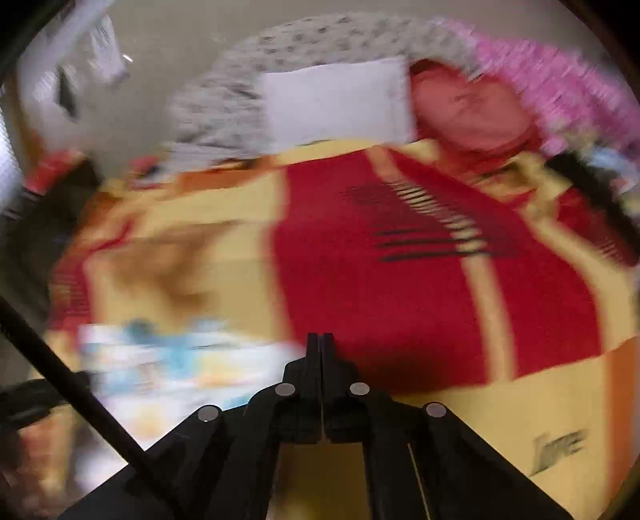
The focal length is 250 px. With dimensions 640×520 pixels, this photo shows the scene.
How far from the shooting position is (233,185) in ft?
1.08

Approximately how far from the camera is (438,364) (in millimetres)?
116

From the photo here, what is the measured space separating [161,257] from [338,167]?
0.739 ft

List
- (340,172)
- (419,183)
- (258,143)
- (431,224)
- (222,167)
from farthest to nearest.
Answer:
(258,143), (222,167), (340,172), (419,183), (431,224)

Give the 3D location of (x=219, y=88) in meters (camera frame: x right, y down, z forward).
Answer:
(-0.306, -0.598, 0.570)

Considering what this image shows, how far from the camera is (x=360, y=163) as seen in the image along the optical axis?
280mm

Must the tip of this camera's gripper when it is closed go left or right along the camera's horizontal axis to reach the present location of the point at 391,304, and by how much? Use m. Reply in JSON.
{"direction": "right", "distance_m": 0.042}

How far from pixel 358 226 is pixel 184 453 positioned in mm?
150

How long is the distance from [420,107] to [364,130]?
0.19m

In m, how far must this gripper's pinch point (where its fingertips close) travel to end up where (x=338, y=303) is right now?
0.03

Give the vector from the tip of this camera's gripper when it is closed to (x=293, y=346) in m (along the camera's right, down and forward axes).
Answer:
(-0.014, 0.006, 0.013)

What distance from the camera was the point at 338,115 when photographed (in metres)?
0.49

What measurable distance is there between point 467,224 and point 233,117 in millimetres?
724

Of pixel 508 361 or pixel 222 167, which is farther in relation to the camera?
pixel 222 167

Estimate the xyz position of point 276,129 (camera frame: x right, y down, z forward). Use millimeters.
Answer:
(-98, -365, 530)

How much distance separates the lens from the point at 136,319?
7.07 inches

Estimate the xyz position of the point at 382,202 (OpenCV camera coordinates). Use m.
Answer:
(0.059, -0.065, 0.205)

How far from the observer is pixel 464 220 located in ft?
0.48

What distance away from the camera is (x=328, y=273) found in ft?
0.48

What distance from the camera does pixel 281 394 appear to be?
7.6cm

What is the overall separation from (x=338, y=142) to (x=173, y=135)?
0.73 metres

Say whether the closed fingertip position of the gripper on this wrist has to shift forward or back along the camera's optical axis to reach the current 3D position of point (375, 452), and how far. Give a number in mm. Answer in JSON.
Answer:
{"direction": "back", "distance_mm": 78}

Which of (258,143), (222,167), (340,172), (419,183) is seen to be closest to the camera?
(419,183)

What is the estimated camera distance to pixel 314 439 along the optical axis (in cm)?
6.7

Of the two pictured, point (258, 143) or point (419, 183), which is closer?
point (419, 183)

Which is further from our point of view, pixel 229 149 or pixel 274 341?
pixel 229 149

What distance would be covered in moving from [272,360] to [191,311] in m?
0.08
